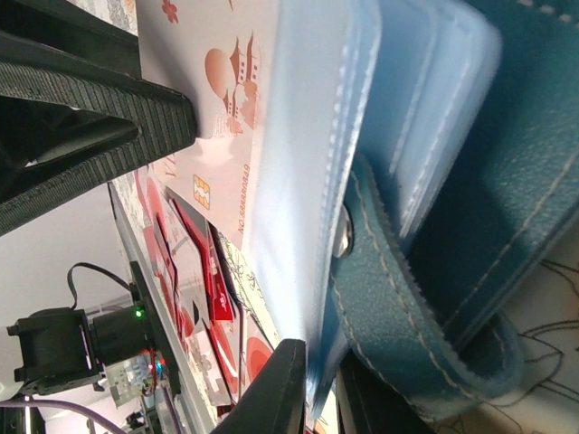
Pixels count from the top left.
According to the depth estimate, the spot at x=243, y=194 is 10.8 cm from the camera.
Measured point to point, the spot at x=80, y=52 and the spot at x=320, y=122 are 9.8 cm apart.
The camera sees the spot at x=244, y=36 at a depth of 8.5 cm.
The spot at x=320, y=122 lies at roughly 6.5 cm from the camera.
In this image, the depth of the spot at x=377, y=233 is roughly 5.7 cm.
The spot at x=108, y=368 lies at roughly 47.5 cm from the camera.
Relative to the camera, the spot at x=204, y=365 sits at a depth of 28.8 cm.
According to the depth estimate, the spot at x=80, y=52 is 12.5 cm from the camera.
